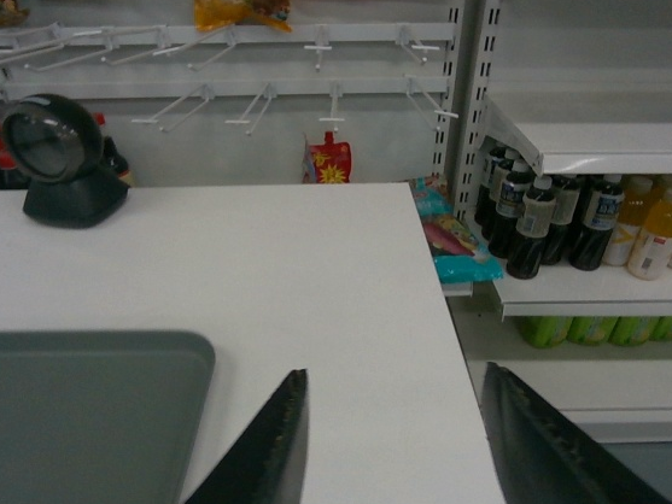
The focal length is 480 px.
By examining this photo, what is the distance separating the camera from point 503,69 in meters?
0.990

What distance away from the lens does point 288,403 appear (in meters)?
0.084

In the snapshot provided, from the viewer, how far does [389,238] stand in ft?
1.703

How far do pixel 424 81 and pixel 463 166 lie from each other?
0.718ft

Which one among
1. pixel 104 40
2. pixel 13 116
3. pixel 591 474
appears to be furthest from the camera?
pixel 104 40

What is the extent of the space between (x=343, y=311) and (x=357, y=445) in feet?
0.438

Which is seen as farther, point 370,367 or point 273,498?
point 370,367

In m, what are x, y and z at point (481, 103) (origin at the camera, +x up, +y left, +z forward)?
(0.313, -0.306, 1.020)

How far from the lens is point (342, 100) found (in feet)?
3.334

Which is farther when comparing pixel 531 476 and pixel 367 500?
pixel 367 500

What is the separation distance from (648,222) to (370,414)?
0.825 metres

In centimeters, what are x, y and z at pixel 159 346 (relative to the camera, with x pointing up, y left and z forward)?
(-7.3, 13.6, 37.1)

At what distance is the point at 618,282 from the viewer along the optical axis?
941 mm

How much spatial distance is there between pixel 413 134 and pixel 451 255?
33.7cm

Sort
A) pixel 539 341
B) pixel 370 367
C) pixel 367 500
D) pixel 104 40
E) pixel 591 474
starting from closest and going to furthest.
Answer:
pixel 591 474, pixel 367 500, pixel 370 367, pixel 104 40, pixel 539 341

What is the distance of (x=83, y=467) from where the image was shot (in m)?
0.294

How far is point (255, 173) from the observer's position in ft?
3.596

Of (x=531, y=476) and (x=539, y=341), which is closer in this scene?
(x=531, y=476)

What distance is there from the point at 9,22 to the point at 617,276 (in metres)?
1.224

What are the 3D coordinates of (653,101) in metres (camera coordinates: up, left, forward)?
(0.297, -0.626, 0.948)

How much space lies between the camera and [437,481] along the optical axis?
287 millimetres

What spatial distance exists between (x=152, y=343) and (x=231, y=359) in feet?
0.202

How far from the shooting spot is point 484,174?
41.93 inches
